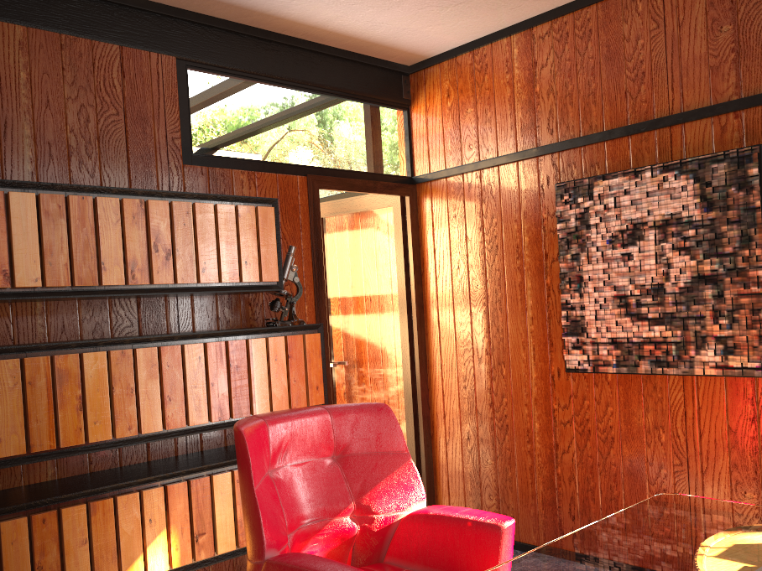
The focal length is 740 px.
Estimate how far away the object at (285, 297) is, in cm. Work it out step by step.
Opposite edges: (290, 245), (294, 324)
True size ≈ 34.7 cm
Apparent size = √((294 - 290)² + (324 - 245)²) = 79 px
Distance from the camera = focal length × true size / apparent size = 740 × 34.7 / 79 = 325.0 cm
